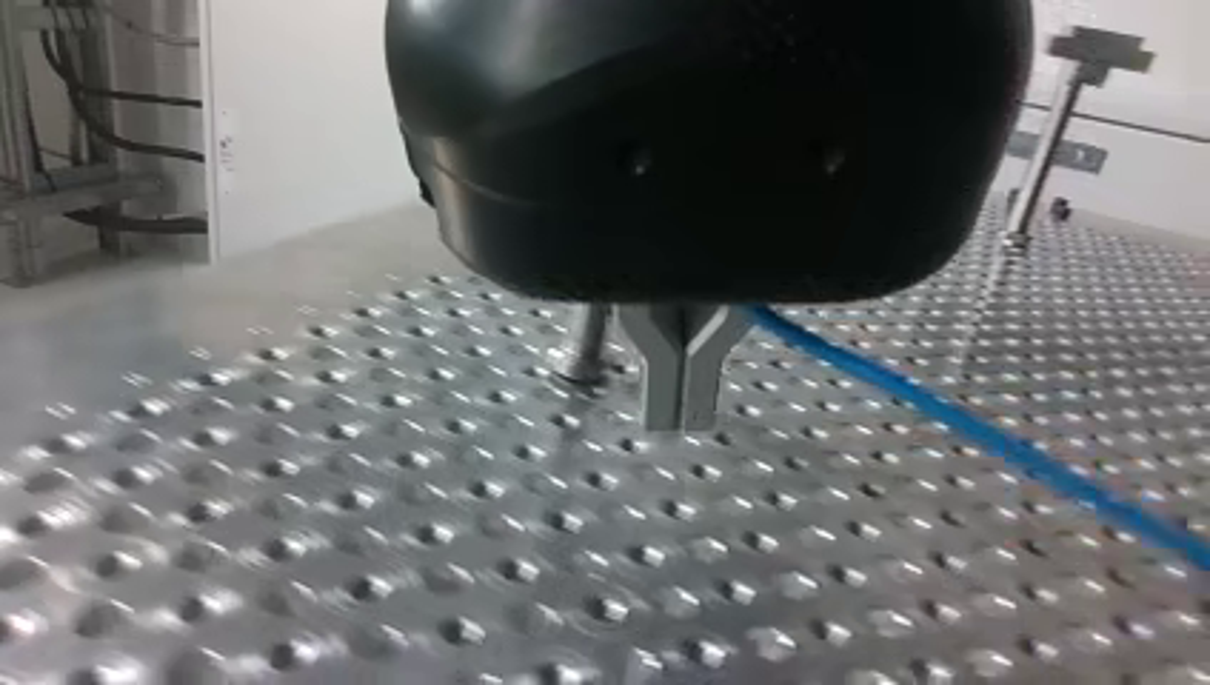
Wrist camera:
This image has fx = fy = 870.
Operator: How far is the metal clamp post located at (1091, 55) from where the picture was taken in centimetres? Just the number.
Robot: 40.8
